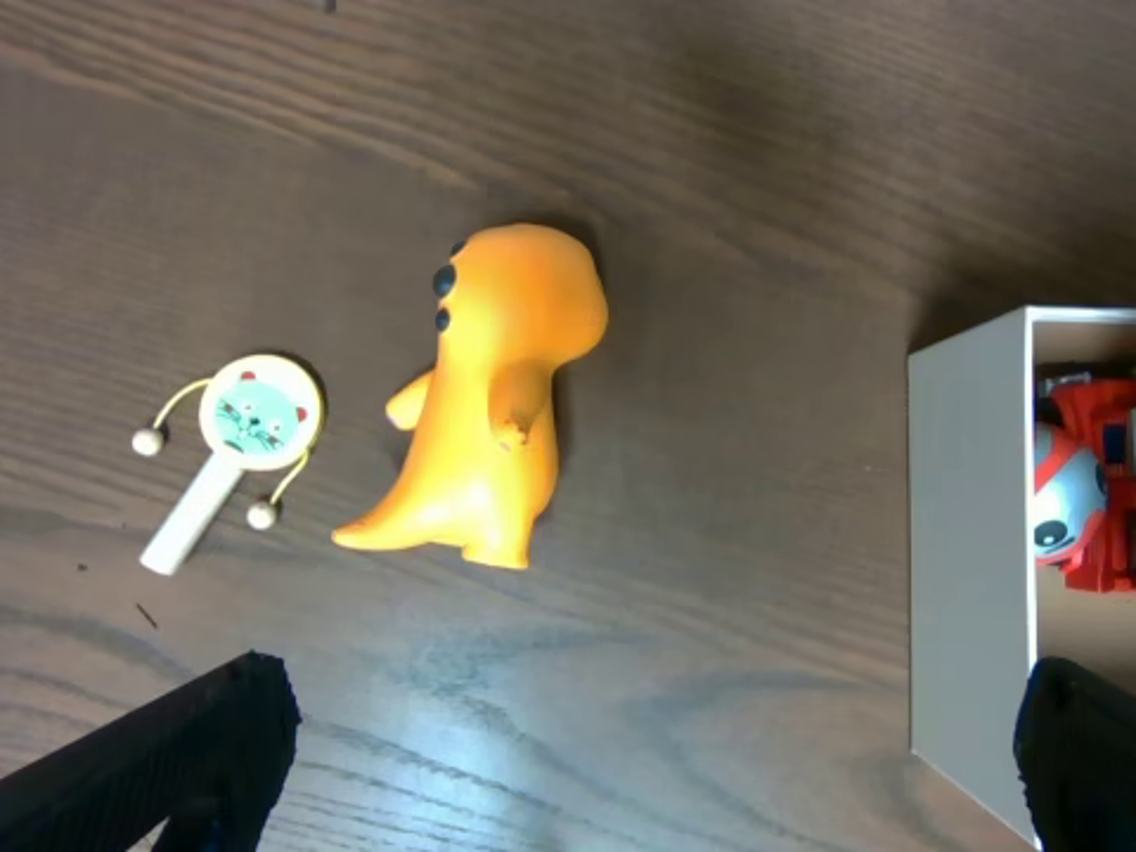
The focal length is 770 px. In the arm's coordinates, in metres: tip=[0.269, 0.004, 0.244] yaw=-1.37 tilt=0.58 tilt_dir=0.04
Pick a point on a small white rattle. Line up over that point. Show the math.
Small white rattle: at (263, 398)
Where the gripper would land: (583, 565)
Offset right in the image ≈ -0.141 m
Offset up in the image ≈ 0.070 m
Image right, in the arm's axes = (cos(yaw), sin(yaw)) = (cos(-1.37), sin(-1.37)) = (0.199, -0.980)
Image up, in the arm's axes = (-sin(yaw), cos(yaw)) = (0.980, 0.199)
Move = offset right * image right + offset up * image up = -0.141 * (0.199, -0.980) + 0.070 * (0.980, 0.199) = (0.041, 0.152) m
Target = tip + move = (0.269, 0.004) + (0.041, 0.152) = (0.310, 0.156) m
Length of the move = sqrt(0.041^2 + 0.152^2) = 0.157 m
Lined up to begin with (within 0.02 m)? 0.157 >= 0.02, so no
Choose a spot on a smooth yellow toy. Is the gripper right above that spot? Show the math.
Smooth yellow toy: at (521, 318)
Where the gripper would land: (583, 565)
Offset right in the image ≈ -0.027 m
Offset up in the image ≈ 0.097 m
Image right, in the arm's axes = (cos(yaw), sin(yaw)) = (cos(-1.37), sin(-1.37)) = (0.199, -0.980)
Image up, in the arm's axes = (-sin(yaw), cos(yaw)) = (0.980, 0.199)
Move = offset right * image right + offset up * image up = -0.027 * (0.199, -0.980) + 0.097 * (0.980, 0.199) = (0.090, 0.046) m
Target = tip + move = (0.269, 0.004) + (0.090, 0.046) = (0.359, 0.050) m
Length of the move = sqrt(0.090^2 + 0.046^2) = 0.101 m
Lined up (within 0.02 m)? 0.101 >= 0.02, so no
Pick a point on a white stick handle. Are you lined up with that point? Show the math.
White stick handle: at (216, 481)
Where the gripper would land: (583, 565)
Offset right in the image ≈ -0.157 m
Offset up in the image ≈ 0.034 m
Image right, in the arm's axes = (cos(yaw), sin(yaw)) = (cos(-1.37), sin(-1.37)) = (0.199, -0.980)
Image up, in the arm's axes = (-sin(yaw), cos(yaw)) = (0.980, 0.199)
Move = offset right * image right + offset up * image up = -0.157 * (0.199, -0.980) + 0.034 * (0.980, 0.199) = (0.002, 0.161) m
Target = tip + move = (0.269, 0.004) + (0.002, 0.161) = (0.271, 0.165) m
Length of the move = sqrt(0.002^2 + 0.161^2) = 0.161 m
Lined up (within 0.02 m)? 0.161 >= 0.02, so no
